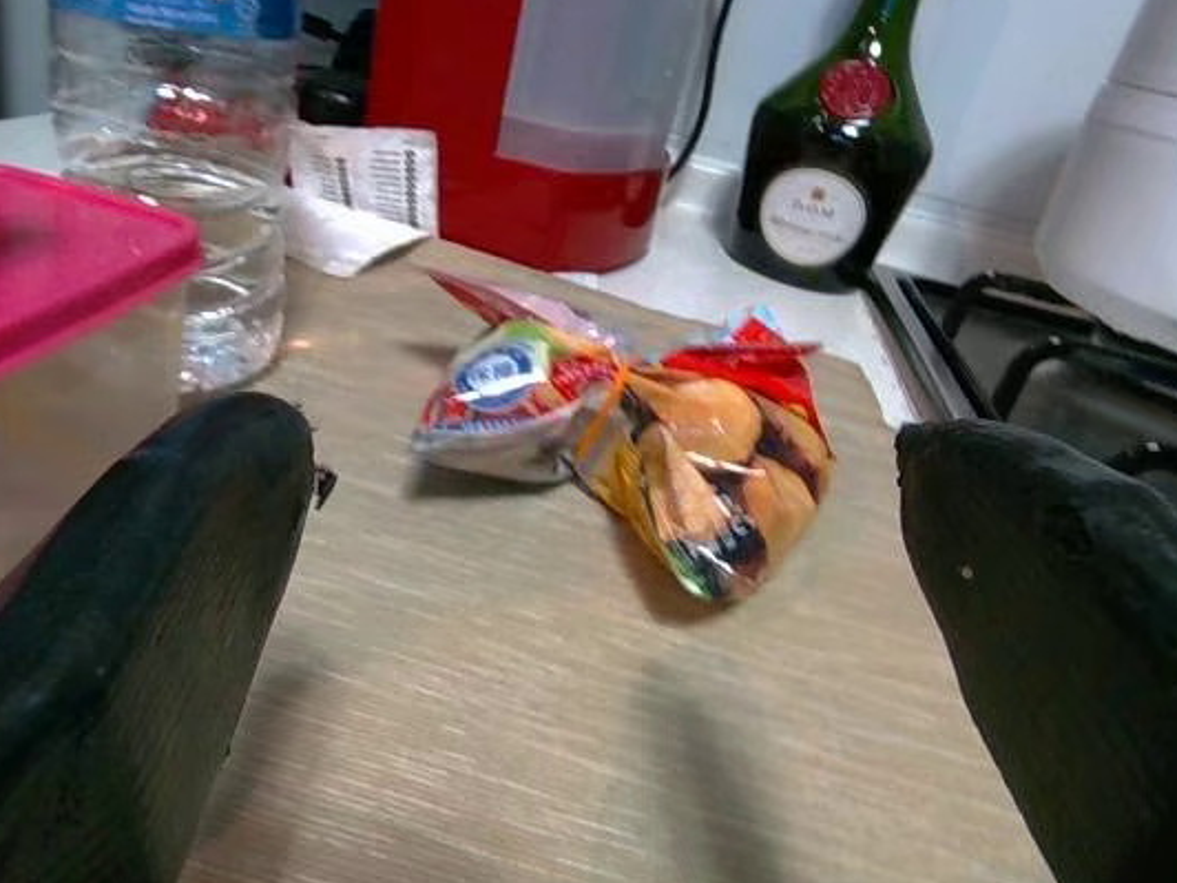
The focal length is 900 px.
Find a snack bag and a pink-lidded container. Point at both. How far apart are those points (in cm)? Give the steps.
Snack bag: at (700, 441), depth ~ 22.2 cm
Pink-lidded container: at (7, 297), depth ~ 14.6 cm
Difference across the image ~ 13.1 cm
Depth difference = 22.2 - 14.6 = 7.6 cm
Straight-line distance = sqrt(difference across the image**2 + depth difference**2) = sqrt(13.1**2 + 7.6**2) = 15.1 cm
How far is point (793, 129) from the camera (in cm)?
47.7
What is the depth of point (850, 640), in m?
0.217
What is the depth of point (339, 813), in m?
0.148
